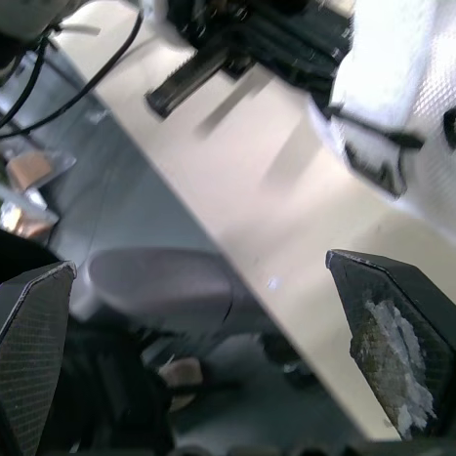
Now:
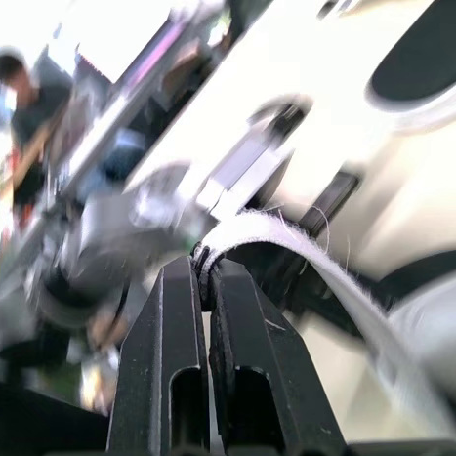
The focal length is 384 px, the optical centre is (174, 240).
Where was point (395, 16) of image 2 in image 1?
out of view
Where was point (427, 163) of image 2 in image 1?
out of view
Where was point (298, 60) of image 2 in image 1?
out of view
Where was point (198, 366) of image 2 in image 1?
on the gripper
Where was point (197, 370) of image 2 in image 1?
on the gripper
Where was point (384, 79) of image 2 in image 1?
out of view
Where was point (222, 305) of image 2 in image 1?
on the gripper
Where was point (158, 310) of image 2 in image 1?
on the gripper
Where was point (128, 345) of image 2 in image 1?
on the gripper
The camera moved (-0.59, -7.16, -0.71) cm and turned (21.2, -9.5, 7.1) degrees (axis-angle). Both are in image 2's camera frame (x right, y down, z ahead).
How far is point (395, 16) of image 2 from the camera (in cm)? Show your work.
Same point in image 1: out of view, so can't triangulate
Estimated depth: about 36.8 cm
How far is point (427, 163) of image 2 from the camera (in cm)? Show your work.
Same point in image 1: out of view, so can't triangulate
Estimated depth: about 24.1 cm
